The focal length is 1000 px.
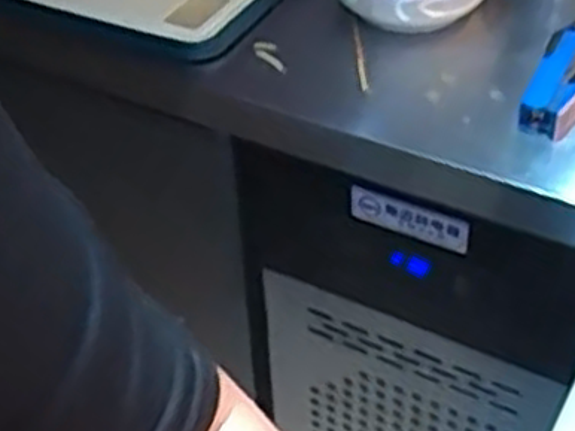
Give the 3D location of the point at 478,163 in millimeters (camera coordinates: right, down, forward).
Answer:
(150, -41, 782)

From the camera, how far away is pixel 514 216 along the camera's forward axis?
0.788 meters

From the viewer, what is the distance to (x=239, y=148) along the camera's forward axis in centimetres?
92.3

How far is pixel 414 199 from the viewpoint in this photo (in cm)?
84.6

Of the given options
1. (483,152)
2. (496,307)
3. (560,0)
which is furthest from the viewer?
(560,0)

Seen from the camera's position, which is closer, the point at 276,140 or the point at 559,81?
the point at 559,81

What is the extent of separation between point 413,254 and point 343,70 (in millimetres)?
175

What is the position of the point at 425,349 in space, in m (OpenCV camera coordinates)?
(0.133, 0.129, 0.975)

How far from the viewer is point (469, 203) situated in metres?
0.806

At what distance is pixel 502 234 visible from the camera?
2.673ft

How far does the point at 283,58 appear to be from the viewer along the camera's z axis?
0.892m

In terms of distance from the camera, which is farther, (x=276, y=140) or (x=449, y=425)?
(x=449, y=425)

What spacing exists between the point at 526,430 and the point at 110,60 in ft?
1.732

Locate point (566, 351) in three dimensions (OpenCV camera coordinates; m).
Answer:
(0.243, 0.117, 0.876)

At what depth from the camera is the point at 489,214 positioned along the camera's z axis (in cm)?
80.4

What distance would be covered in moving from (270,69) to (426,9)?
152 millimetres

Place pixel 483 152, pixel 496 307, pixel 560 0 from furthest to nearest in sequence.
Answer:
1. pixel 560 0
2. pixel 496 307
3. pixel 483 152

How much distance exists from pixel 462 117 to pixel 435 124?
0.027 meters

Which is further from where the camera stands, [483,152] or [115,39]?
[115,39]

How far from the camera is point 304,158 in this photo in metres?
0.885

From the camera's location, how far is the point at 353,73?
865 mm

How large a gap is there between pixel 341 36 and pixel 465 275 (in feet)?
0.781

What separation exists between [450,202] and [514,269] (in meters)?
0.081
